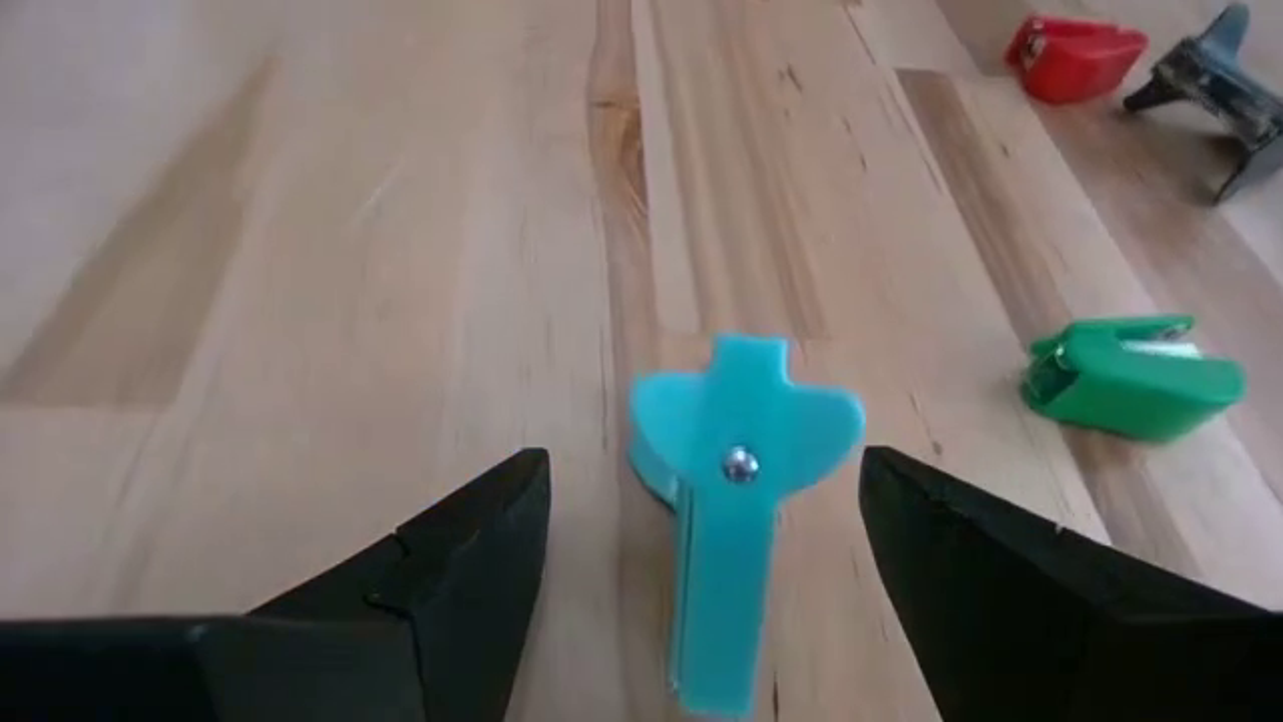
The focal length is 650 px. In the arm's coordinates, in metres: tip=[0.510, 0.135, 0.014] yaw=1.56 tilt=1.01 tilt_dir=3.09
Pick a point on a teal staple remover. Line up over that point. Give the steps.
Teal staple remover: pixel (726, 502)
Spot straight below the gripper: (716, 472)
Error right in the image ≈ -0.001 m
Error up in the image ≈ -0.011 m
Image right, in the arm's axes = (cos(yaw), sin(yaw)) = (cos(1.56), sin(1.56)) = (0.011, 1.000)
Image up, in the arm's axes = (-sin(yaw), cos(yaw)) = (-1.000, 0.011)
Move = error right * image right + error up * image up = -0.001 * (0.011, 1.000) + (-0.011) * (-1.000, 0.011) = (0.011, -0.001) m
New position = tip + move = (0.510, 0.135) + (0.011, -0.001) = (0.521, 0.134) m
Length of the move = sqrt(0.011^2 + (-0.001)^2) = 0.011 m
Already lined up (within 0.02 m)? 0.011 < 0.02, so yes
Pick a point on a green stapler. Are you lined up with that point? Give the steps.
Green stapler: pixel (1133, 374)
Spot straight below the gripper: (716, 472)
Error right in the image ≈ 0.090 m
Error up in the image ≈ 0.028 m
Image right, in the arm's axes = (cos(yaw), sin(yaw)) = (cos(1.56), sin(1.56)) = (0.011, 1.000)
Image up, in the arm's axes = (-sin(yaw), cos(yaw)) = (-1.000, 0.011)
Move = error right * image right + error up * image up = 0.090 * (0.011, 1.000) + 0.028 * (-1.000, 0.011) = (-0.027, 0.090) m
New position = tip + move = (0.510, 0.135) + (-0.027, 0.090) = (0.483, 0.225) m
Length of the move = sqrt((-0.027)^2 + 0.090^2) = 0.094 m
Lined up (within 0.02 m)? 0.094 >= 0.02, so no
